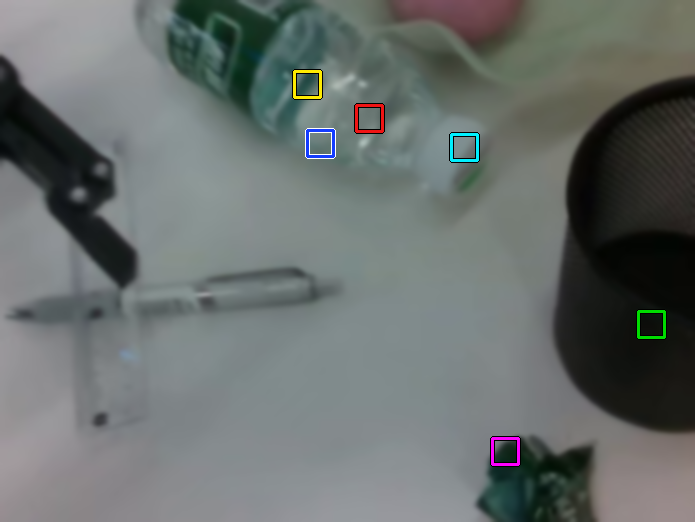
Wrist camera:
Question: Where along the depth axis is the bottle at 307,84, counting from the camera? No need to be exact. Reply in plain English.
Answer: I'd say 34 cm.

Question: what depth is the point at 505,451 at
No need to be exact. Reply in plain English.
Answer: I'd estimate 29 cm.

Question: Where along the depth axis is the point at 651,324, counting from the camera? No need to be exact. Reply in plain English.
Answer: Somewhere near 23 cm.

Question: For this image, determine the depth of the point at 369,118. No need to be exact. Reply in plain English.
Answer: Maybe 34 cm.

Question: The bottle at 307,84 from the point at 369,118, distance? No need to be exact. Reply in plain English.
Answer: Somewhere around 3 cm.

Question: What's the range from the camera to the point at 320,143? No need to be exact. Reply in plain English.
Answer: The depth is 35 cm.

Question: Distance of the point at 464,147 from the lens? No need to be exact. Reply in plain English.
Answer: Roughly 32 cm from the viewpoint.

